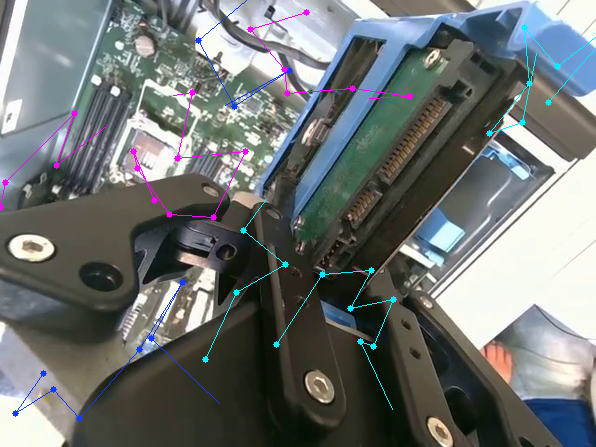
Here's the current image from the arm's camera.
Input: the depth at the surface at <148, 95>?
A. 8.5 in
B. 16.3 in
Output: B
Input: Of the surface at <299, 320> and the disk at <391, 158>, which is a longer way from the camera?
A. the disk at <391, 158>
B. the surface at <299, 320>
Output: A
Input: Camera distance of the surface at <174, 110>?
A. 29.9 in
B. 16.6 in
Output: B
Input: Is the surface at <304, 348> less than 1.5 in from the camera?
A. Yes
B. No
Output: B
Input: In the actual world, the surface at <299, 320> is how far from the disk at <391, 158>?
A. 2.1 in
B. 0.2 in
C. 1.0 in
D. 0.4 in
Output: A
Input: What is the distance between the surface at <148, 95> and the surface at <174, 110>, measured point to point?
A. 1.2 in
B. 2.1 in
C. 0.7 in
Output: A
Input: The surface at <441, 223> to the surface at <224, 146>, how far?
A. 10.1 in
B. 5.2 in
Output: A
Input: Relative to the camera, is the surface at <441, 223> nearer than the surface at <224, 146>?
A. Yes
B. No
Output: A
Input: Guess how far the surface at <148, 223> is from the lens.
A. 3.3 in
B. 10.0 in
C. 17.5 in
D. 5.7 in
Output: A
